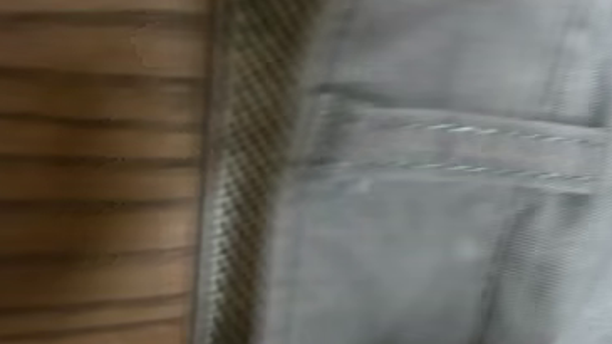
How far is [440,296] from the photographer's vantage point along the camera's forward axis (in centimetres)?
10.8

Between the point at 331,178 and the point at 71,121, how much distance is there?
43 millimetres

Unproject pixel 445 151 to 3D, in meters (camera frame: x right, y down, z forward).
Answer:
(0.027, -0.004, 0.104)

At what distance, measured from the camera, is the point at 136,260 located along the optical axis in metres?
0.097

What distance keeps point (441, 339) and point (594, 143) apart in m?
0.054

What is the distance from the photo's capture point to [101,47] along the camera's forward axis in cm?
9.2

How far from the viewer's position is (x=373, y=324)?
10.7cm

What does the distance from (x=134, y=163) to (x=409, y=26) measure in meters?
0.054

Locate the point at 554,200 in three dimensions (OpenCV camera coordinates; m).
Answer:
(0.053, 0.006, 0.111)

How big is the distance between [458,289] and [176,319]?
0.055 m

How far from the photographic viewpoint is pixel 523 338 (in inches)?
4.47

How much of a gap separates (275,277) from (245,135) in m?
0.026

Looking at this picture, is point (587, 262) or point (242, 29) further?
point (587, 262)

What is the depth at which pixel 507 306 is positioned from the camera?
0.366 feet

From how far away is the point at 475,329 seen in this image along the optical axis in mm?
111

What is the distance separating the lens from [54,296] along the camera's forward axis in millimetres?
96

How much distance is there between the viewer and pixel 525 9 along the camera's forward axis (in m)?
0.104

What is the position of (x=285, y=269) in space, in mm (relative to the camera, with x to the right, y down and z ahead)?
(-3, 18, 101)

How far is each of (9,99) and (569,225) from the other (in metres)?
0.107
